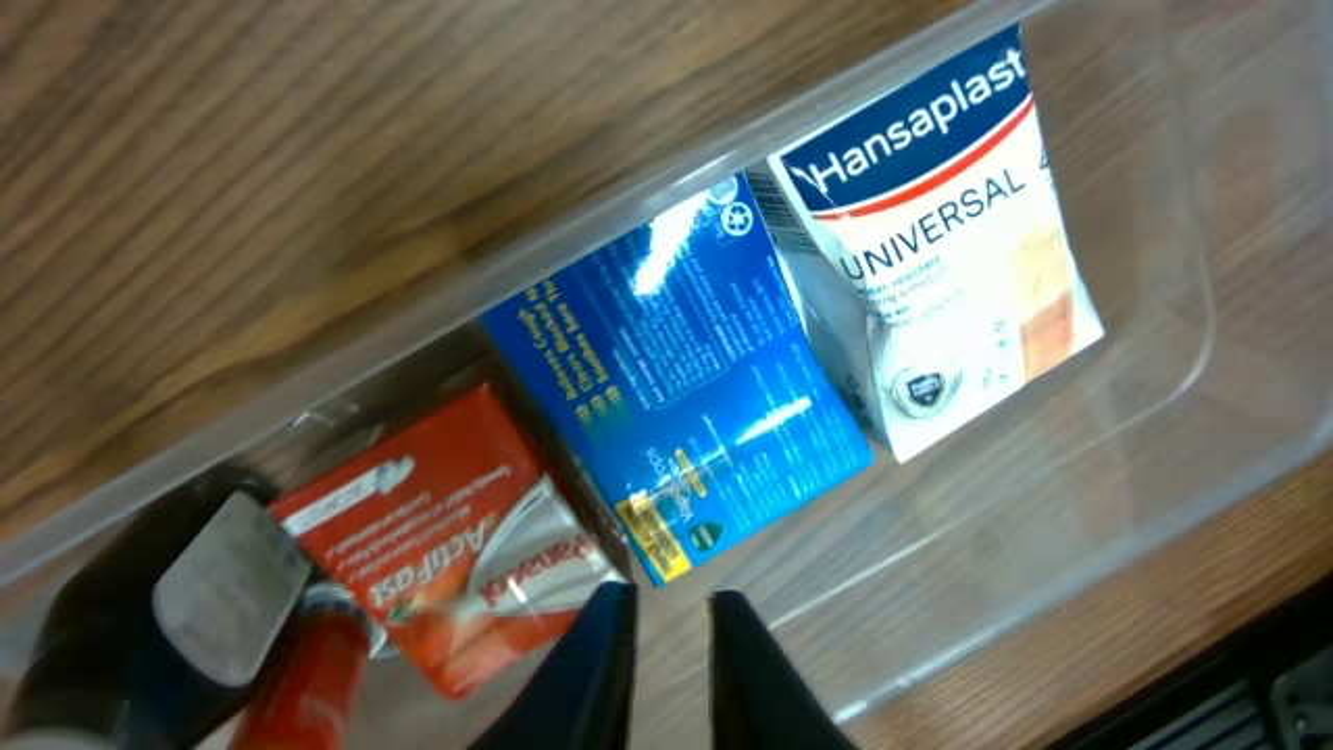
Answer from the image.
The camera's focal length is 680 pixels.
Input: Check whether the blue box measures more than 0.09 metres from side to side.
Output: no
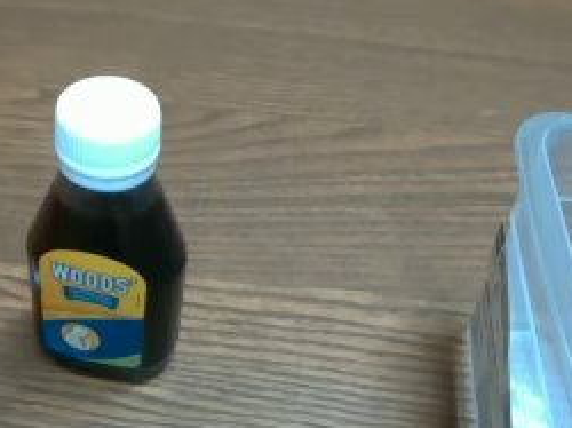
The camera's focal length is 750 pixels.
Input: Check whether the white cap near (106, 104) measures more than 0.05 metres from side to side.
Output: no
